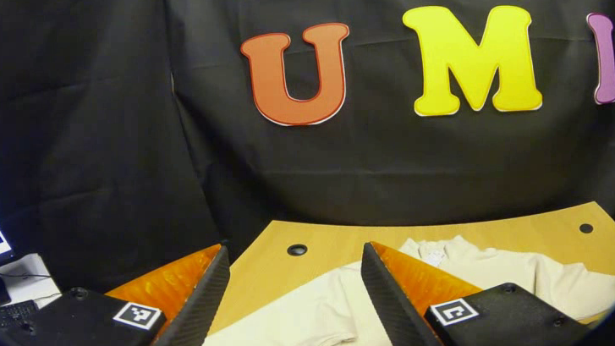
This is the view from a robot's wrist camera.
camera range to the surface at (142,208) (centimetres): 75
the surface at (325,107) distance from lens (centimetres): 67
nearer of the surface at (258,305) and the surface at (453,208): surface at (258,305)
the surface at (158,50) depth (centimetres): 70
